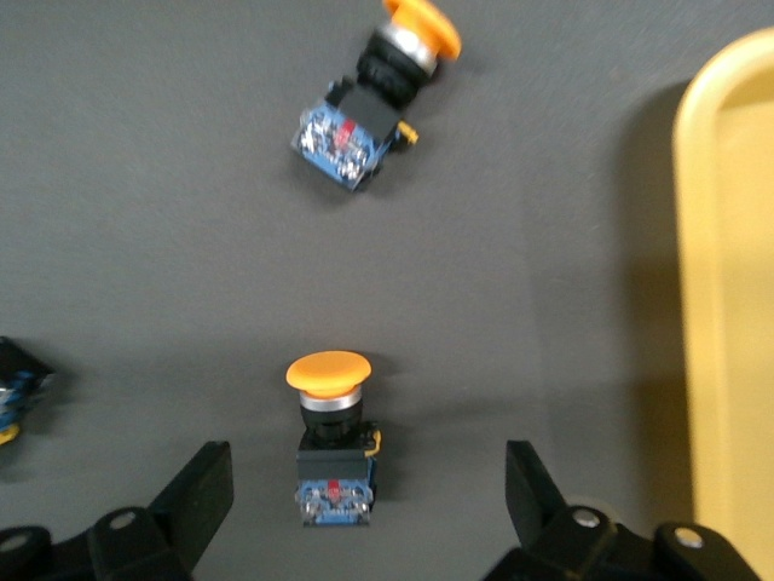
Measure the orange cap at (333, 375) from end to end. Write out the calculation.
Physical span ≈ 3.8 cm
Endpoints: (287, 375), (368, 375)
Apparent span = 368 − 287 = 81 px
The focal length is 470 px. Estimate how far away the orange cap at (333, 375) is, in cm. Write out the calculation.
Distance from the camera = focal length × physical span / apparent span = 470 × 3.8 / 81 = 22.0 cm
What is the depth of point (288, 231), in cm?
22.9
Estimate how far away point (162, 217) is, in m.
0.229
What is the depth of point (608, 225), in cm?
22.2
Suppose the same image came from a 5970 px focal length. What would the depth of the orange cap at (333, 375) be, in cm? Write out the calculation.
Distance from the camera = focal length × physical span / apparent span = 5970 × 3.8 / 81 = 280.1 cm
